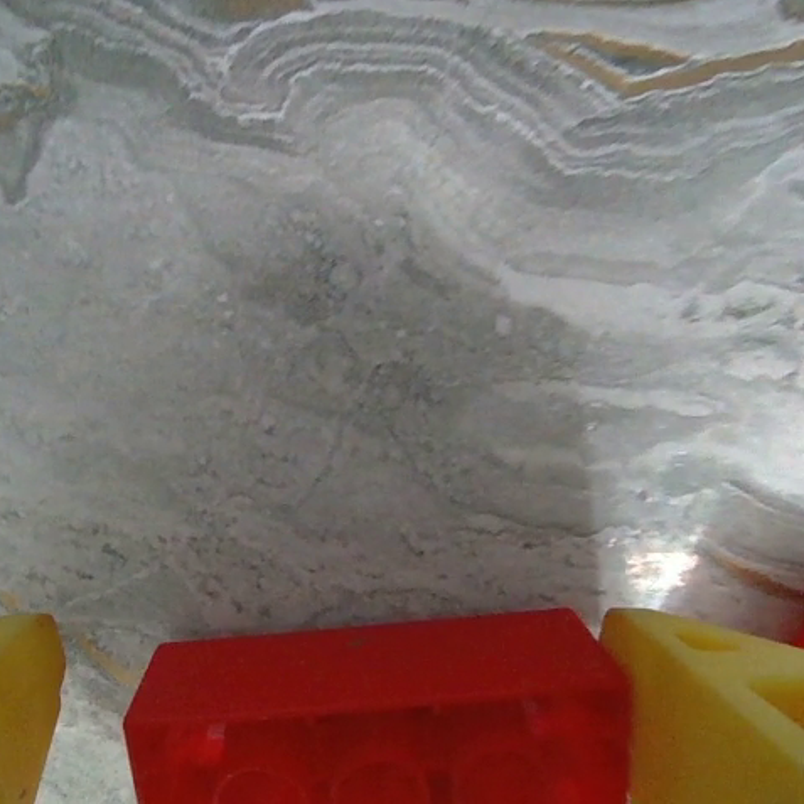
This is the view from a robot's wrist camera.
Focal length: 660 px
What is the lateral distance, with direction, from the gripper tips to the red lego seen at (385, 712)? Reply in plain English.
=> It's 0.7 centimeters right.
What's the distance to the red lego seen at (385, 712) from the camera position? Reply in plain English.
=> Maybe 8.3 centimeters.
